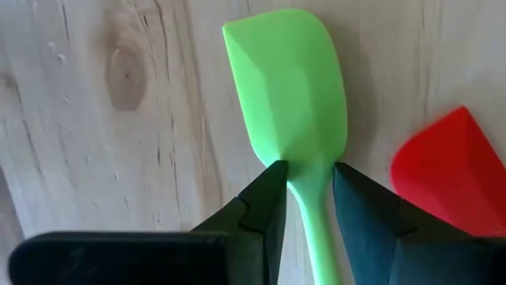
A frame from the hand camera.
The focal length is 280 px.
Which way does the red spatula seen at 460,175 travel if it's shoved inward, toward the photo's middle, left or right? left
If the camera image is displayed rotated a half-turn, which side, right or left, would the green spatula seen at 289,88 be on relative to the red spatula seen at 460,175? right
